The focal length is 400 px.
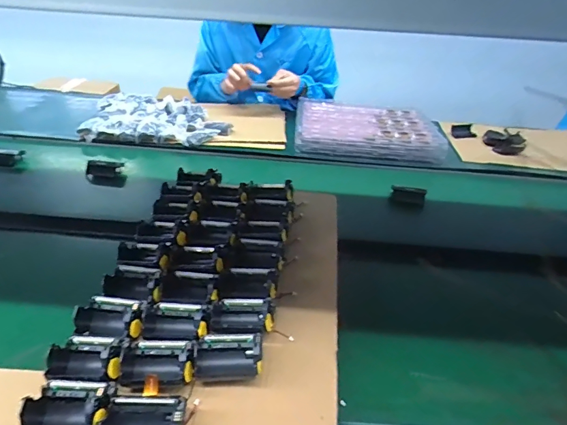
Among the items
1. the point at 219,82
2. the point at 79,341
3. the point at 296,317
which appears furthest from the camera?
the point at 219,82

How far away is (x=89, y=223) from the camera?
2.411 ft

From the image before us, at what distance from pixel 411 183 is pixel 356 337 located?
1.517ft

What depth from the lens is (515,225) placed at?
82.2 centimetres

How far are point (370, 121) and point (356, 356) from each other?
72.6cm

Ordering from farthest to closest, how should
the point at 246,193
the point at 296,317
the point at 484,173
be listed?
the point at 484,173 → the point at 246,193 → the point at 296,317

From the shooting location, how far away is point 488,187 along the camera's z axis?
0.911 m

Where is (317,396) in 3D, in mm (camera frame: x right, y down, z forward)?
(36, 194, 424)

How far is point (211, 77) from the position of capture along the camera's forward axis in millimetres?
1280

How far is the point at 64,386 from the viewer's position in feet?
1.277

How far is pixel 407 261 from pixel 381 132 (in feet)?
1.481

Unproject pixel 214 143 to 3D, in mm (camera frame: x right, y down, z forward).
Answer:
(-171, -171, 993)

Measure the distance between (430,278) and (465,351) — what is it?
0.160 meters

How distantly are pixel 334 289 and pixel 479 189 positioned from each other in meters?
0.525

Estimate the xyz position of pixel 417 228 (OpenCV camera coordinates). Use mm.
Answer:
(301, 36, 904)

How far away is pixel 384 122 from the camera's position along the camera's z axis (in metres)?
1.100

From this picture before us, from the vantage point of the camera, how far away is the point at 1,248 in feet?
2.288

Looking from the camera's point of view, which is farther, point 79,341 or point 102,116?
point 102,116

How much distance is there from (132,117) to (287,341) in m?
0.812

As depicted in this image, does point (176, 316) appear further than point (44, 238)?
No

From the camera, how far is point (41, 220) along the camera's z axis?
74.2 cm

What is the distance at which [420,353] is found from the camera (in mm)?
540
